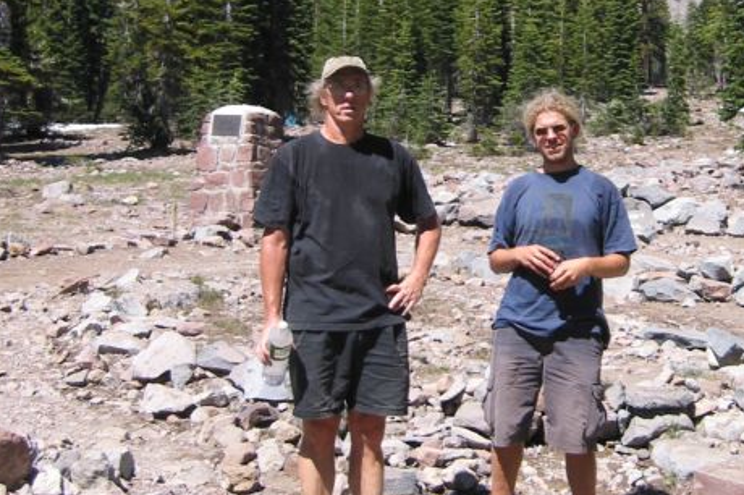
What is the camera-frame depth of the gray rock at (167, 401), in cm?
588.7
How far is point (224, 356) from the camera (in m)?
6.57
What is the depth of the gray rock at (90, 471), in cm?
453.9
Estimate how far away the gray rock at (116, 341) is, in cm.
689.1
